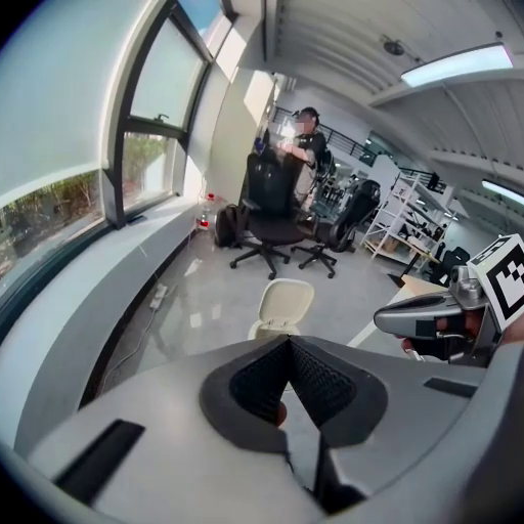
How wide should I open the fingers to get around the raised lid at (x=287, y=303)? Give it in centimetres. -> 19.0 cm or so.
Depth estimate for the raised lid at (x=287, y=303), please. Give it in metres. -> The raised lid at (x=287, y=303) sits about 0.585 m away.
